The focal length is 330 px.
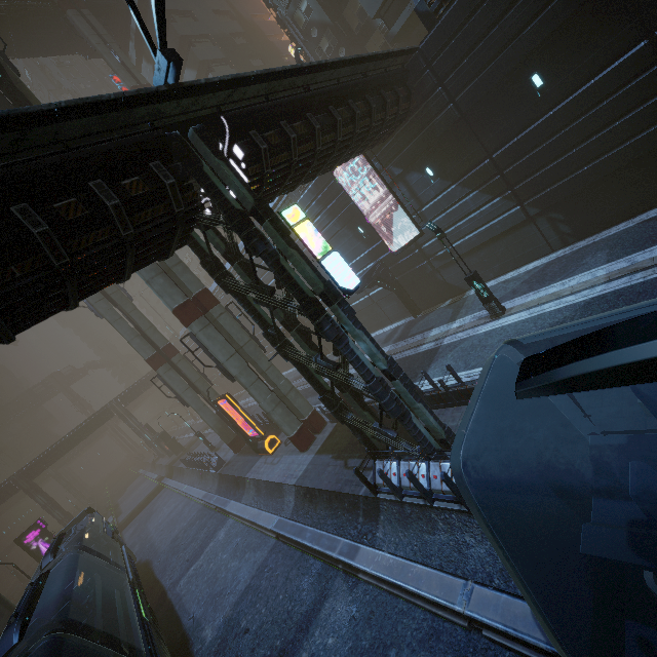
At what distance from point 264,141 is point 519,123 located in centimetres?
1248

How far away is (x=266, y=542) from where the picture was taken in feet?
51.0

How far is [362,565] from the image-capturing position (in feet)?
32.0

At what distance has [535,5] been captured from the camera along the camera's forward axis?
12445 mm

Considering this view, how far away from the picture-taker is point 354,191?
21219 mm

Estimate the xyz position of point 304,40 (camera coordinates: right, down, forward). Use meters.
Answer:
(-2.03, -24.19, 27.59)

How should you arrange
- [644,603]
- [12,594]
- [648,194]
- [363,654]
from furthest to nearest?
[12,594], [648,194], [363,654], [644,603]

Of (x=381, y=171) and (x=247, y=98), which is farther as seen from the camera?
(x=381, y=171)

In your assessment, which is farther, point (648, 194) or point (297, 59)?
point (297, 59)

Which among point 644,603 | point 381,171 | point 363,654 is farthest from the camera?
point 381,171

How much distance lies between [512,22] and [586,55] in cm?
313

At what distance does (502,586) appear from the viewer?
7.46 m

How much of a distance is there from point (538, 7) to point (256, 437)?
2498cm

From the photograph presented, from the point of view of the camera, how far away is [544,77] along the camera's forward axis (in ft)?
44.6

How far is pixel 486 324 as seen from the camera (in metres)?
15.8

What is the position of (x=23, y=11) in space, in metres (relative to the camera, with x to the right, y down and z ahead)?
(-27.22, -28.23, 29.28)

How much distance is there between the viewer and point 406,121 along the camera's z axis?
17391mm

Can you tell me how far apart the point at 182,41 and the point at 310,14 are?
17.8m

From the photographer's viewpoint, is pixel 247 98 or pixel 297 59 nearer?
pixel 247 98

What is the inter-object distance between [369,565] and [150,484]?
50181mm

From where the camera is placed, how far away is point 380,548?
34.9 ft

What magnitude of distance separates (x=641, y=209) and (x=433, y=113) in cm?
1025

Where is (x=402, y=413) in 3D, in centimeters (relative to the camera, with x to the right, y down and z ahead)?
(220, 250, 970)
